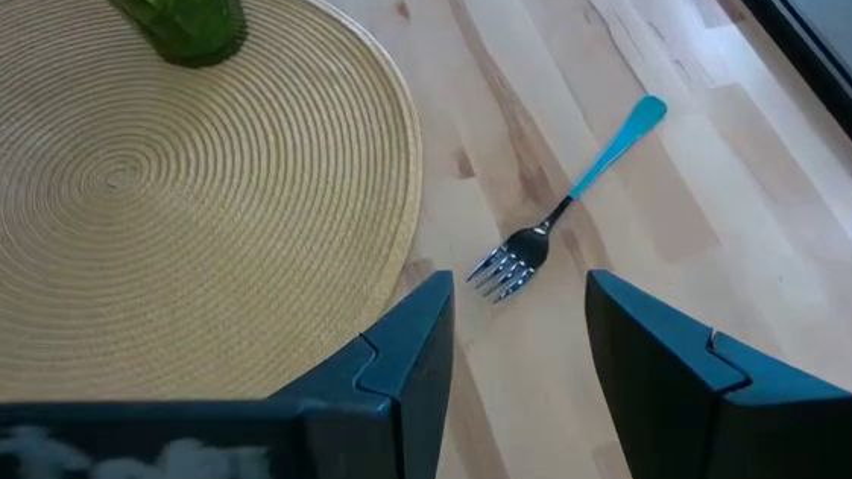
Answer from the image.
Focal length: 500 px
Query: How much space is there between your fingertips and the fork near (527, 247)?
Result: 18.9 cm.
